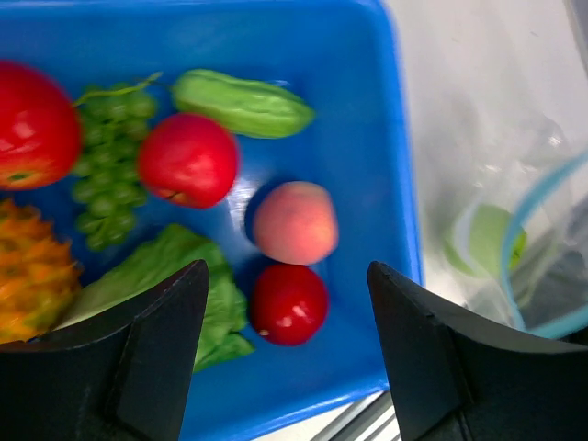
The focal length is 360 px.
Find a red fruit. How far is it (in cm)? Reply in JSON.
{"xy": [188, 156], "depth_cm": 26.6}
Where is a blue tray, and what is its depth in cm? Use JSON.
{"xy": [329, 50], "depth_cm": 29.7}
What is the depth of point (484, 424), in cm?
6.6
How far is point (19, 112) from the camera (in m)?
0.215
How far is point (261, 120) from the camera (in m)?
0.311
